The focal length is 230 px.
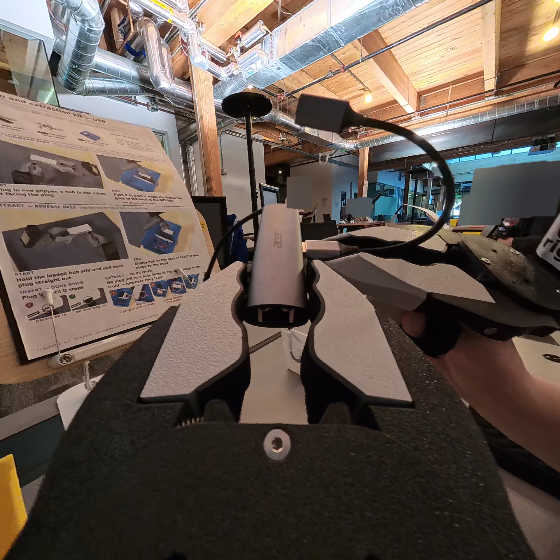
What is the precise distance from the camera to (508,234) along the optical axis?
1.526 meters

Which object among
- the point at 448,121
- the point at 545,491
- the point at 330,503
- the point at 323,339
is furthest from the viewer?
the point at 448,121

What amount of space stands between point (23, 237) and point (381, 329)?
431 millimetres

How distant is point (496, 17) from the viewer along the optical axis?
2.652 metres

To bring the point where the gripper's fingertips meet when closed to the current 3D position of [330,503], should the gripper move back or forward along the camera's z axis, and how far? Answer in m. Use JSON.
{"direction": "back", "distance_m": 0.102}

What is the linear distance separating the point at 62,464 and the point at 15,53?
3.910 metres

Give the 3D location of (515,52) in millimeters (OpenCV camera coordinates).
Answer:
(3740, -3619, 3736)

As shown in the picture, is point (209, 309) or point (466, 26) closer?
point (209, 309)

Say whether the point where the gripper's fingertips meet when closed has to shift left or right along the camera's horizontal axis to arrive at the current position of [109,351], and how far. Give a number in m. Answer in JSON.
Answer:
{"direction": "left", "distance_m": 0.245}

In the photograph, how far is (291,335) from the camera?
1.462ft

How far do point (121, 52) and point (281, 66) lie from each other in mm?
1963

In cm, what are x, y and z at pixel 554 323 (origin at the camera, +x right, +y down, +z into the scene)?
(14.4, 2.3, 12.4)

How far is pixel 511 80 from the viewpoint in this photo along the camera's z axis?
4.168 m

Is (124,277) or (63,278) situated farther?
(124,277)

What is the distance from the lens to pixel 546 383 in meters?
0.161

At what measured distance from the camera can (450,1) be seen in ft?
9.139

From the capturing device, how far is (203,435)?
5.0cm

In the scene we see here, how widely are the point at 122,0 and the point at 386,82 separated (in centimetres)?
361.6

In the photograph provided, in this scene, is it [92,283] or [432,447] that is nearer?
[432,447]

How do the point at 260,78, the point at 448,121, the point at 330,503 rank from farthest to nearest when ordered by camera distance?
the point at 448,121
the point at 260,78
the point at 330,503

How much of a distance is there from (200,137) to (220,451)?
3430mm

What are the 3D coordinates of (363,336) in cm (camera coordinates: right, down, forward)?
(2.9, 1.9, 8.1)

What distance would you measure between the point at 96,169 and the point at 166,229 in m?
0.139

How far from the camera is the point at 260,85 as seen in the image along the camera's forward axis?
2.882 meters

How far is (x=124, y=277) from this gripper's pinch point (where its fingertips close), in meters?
0.333

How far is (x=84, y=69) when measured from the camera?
223.1cm

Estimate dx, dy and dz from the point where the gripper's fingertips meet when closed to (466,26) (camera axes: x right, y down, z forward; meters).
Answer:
(2.556, -3.466, 3.075)
